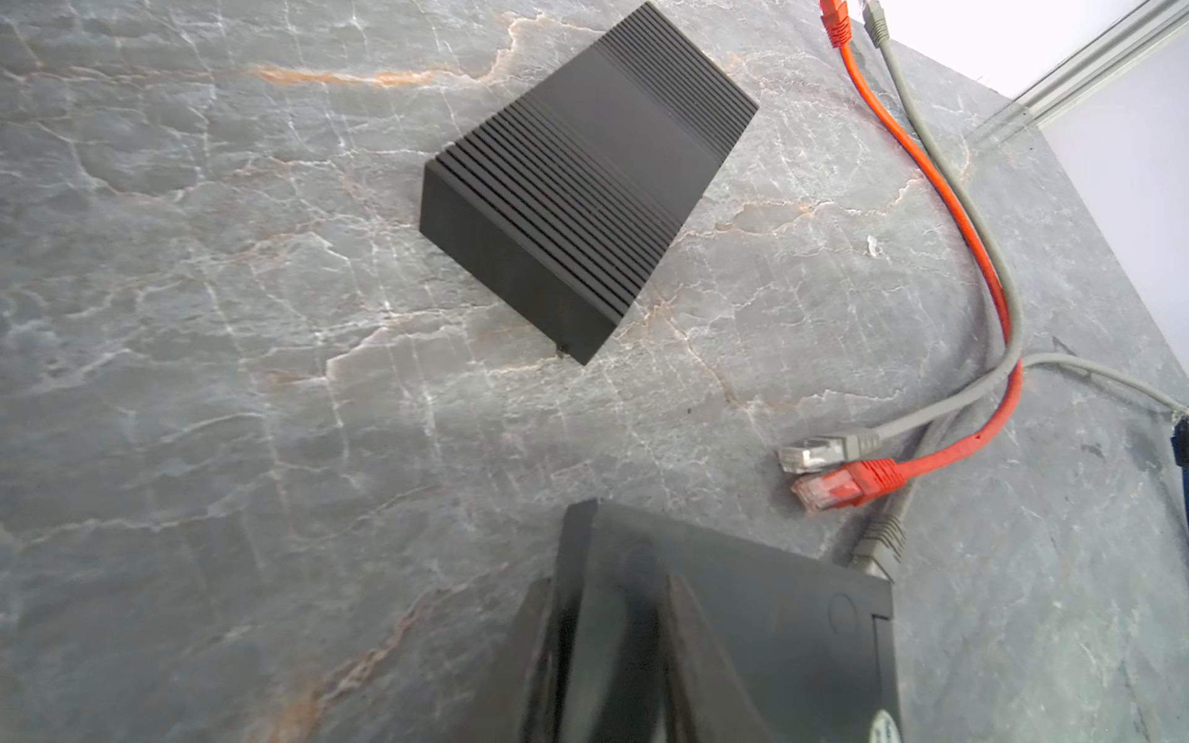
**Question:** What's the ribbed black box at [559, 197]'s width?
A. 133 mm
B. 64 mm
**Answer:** B

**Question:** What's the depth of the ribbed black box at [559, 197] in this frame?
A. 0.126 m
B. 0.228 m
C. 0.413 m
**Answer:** A

